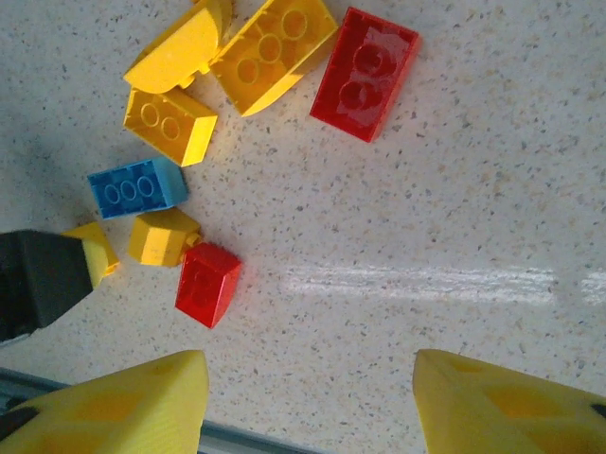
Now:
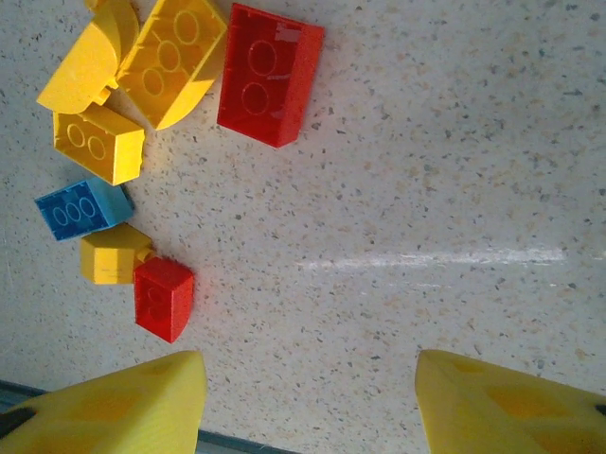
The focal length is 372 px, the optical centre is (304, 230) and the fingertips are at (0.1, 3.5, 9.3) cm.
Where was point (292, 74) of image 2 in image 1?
[392, 76]
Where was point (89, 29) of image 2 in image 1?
[200, 15]
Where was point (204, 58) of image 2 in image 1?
[309, 53]
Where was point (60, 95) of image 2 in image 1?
[148, 73]
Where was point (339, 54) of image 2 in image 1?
[431, 64]
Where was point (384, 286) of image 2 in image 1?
[439, 283]
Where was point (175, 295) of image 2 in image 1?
[225, 280]
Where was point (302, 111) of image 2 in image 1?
[387, 112]
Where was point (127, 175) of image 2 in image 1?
[194, 158]
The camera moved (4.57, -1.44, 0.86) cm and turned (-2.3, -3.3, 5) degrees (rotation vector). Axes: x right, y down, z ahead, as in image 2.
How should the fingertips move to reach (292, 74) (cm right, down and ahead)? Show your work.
Same point in image 1: (392, 76)
Lens distortion: small
Without the rotation = (392, 76) rotated by (2.3, 3.3, -5) degrees = (402, 47)
Disparity in x = 402 - 292 = 110 px
Pixels from centre = 402 - 304 = 98 px
Depth = (focal length · move right - pixels from centre · move ahead) / disparity = (372 · 4.57 - 98 · 0.86) / 110 = (1700.04 - 84.28) / 110 = 1615.76 / 110 = 14.7 cm
Right of the camera = (x - centre x) · depth / focal length = (292 - 304) · 14.7 / 372 = -0.5 cm
Down from the camera = (y - centre y) · depth / focal length = (74 - 230) · 14.7 / 372 = -6.2 cm
From the fingertips = (right, down, depth) - fingertips = (-0.5, -6.2, 14.7) - (0.1, 3.5, 9.3) = (-0.6, -9.7, 5.4) cm
Between the fingers? no
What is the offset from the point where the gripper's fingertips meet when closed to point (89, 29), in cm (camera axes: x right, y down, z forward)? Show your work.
Same point in image 1: (200, 15)
Lens distortion: small
Without the rotation = (200, 15) rotated by (2.3, 3.3, -5) degrees = (202, 7)
Disparity in x = 202 - 89 = 113 px
Pixels from centre = 202 - 304 = -102 px
Depth = (focal length · move right - pixels from centre · move ahead) / disparity = (372 · 4.57 - (-102) · 0.86) / 113 = (1700.04 - (-87.72)) / 113 = 1787.76 / 113 = 15.8 cm
Right of the camera ≈ -9.3 cm
Down from the camera ≈ -8.7 cm
From the fingertips = (right, down, depth) - fingertips = (-9.3, -8.7, 15.8) - (0.1, 3.5, 9.3) = (-9.4, -12.2, 6.5) cm
Between the fingers? no
